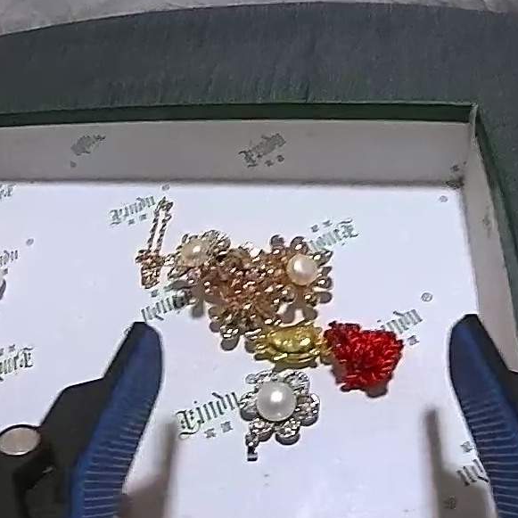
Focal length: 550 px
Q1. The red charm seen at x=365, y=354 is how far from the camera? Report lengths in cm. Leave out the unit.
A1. 14.6

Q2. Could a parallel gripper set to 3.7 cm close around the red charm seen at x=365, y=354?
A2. Yep

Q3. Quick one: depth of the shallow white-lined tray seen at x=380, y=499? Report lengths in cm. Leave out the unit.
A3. 12.3

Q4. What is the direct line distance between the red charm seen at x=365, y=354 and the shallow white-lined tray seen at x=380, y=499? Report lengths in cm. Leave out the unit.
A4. 4.1

